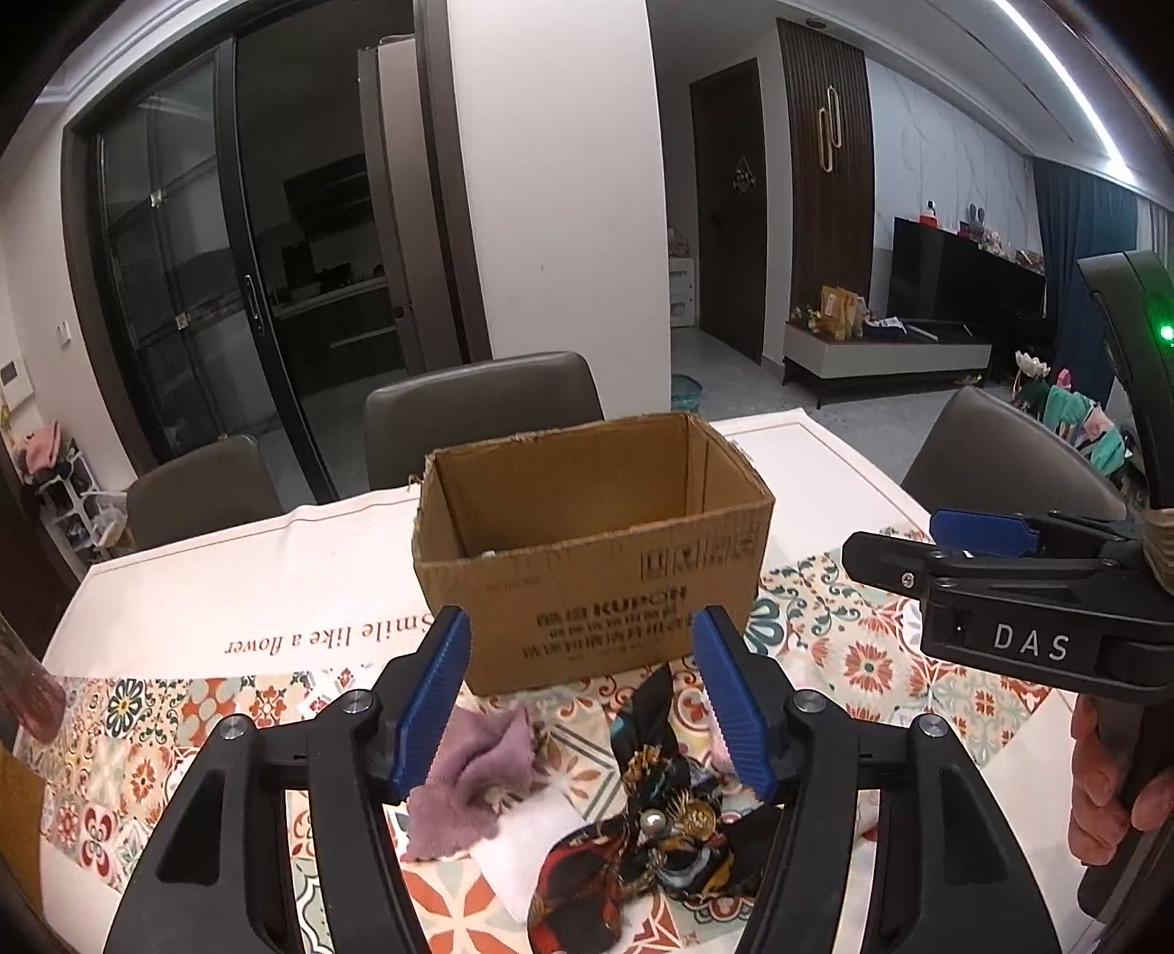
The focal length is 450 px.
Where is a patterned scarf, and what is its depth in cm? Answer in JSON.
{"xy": [670, 839], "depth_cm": 20.2}
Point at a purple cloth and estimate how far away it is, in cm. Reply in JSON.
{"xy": [483, 753], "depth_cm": 25.7}
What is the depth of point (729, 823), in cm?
20.7
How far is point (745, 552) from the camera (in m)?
0.286
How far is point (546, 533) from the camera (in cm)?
42.7
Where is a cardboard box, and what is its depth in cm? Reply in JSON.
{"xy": [580, 548], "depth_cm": 25.7}
